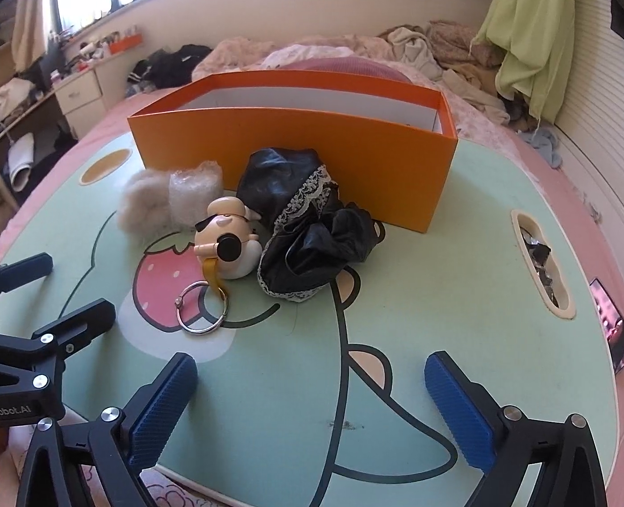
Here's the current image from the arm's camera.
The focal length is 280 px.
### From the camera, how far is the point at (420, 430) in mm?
Roughly 100 mm.

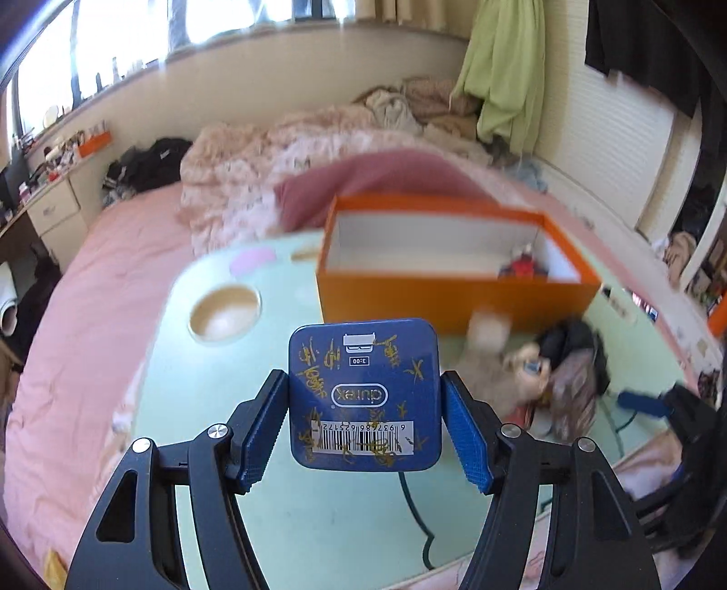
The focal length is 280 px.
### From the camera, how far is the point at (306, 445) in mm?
Roughly 99 mm.

